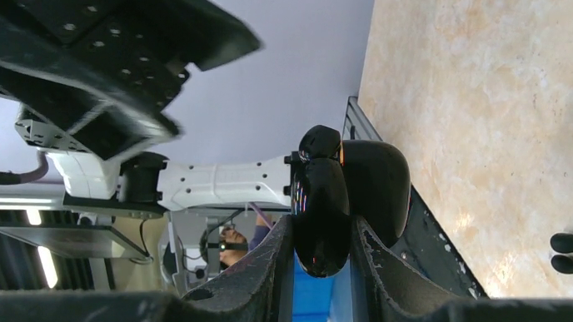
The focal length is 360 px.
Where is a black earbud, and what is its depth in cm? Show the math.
Position in the image: (569, 244)
Edges: (570, 234), (570, 274)
Size in pixels = 274 − 234 = 40 px
Real size ≈ 2.6 cm
Depth = focal length × real size / size in pixels = 360 × 2.6 / 40 = 23.4 cm
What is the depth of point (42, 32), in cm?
16.6
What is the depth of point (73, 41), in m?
0.172
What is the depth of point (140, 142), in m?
0.169
